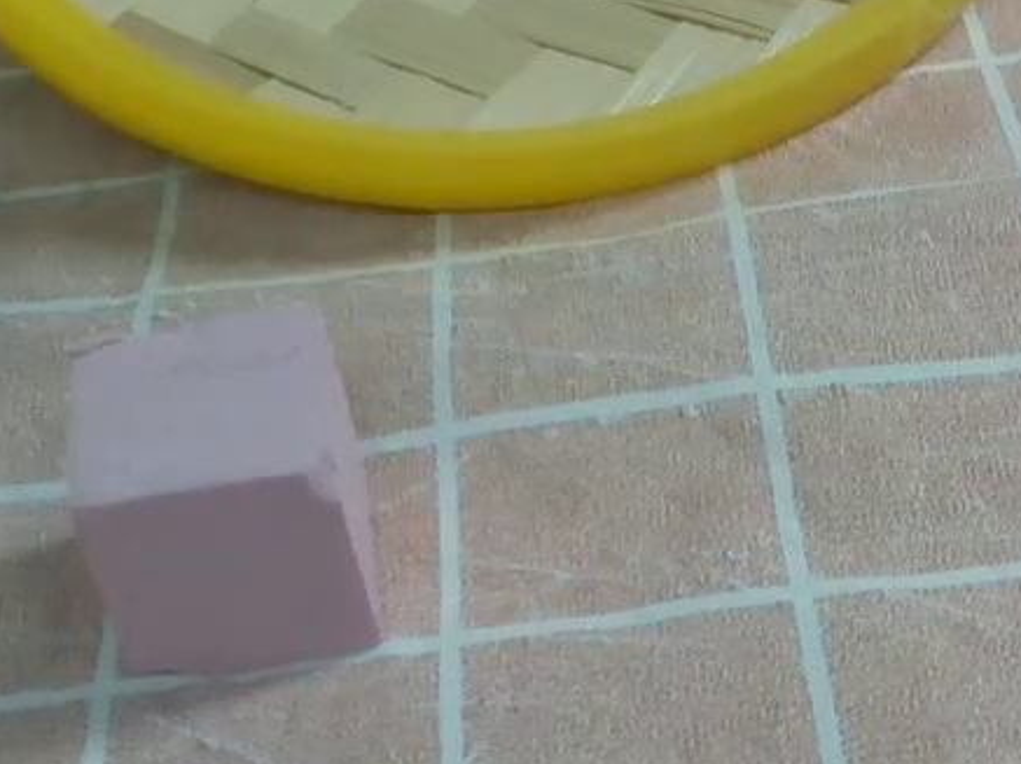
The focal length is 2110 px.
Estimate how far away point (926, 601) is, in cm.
27.7
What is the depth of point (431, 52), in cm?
37.2
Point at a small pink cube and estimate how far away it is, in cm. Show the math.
Location: (218, 480)
Endpoints: (192, 325), (245, 669)
Apparent size = √((245 − 192)² + (669 − 325)²) = 348 px
Real size ≈ 4.7 cm
Distance = focal length × real size ÷ apparent size = 2110 × 4.7 ÷ 348 = 28.5 cm
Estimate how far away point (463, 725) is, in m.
0.273
